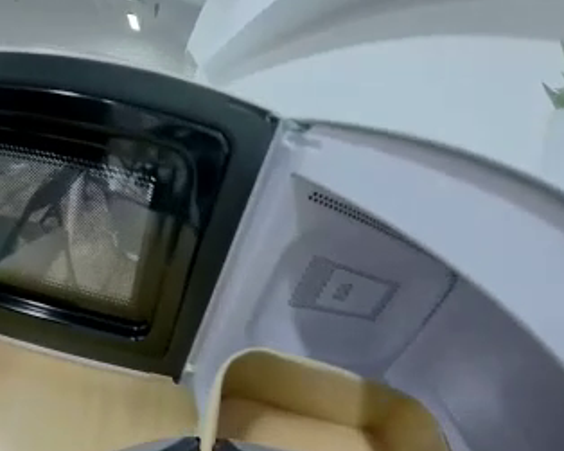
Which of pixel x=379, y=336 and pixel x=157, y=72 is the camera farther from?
pixel x=379, y=336
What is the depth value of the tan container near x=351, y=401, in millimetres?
148 millimeters
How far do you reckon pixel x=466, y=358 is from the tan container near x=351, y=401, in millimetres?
241 millimeters
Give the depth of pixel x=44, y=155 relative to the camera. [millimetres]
149 millimeters
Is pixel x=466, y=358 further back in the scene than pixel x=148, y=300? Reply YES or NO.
YES
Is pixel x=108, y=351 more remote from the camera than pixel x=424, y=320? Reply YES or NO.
NO
